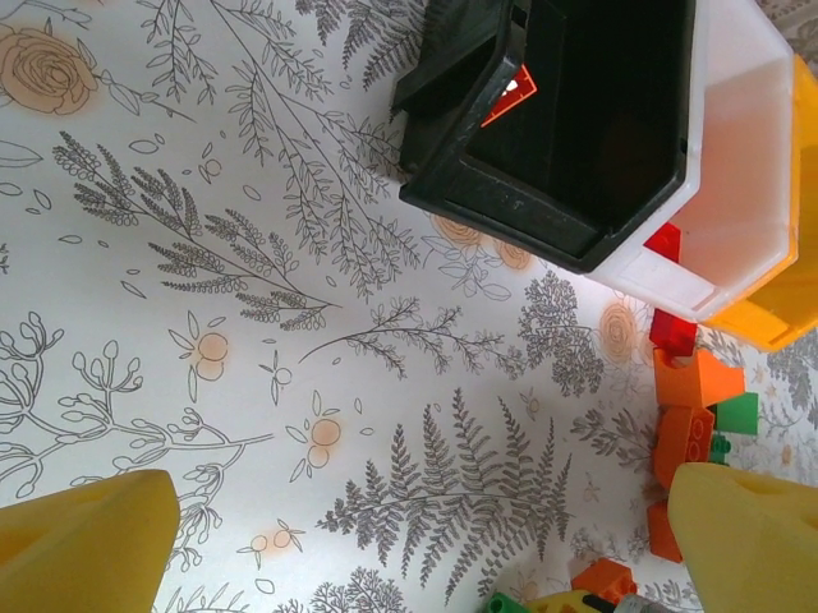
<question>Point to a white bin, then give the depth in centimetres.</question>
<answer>(x=741, y=192), 32 centimeters</answer>
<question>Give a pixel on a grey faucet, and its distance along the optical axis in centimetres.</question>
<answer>Not in this picture.</answer>
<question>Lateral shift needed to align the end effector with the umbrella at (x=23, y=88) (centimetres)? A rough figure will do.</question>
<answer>Not in this picture.</answer>
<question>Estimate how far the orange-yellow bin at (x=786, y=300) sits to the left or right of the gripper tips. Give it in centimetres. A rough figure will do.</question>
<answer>right: 29</answer>
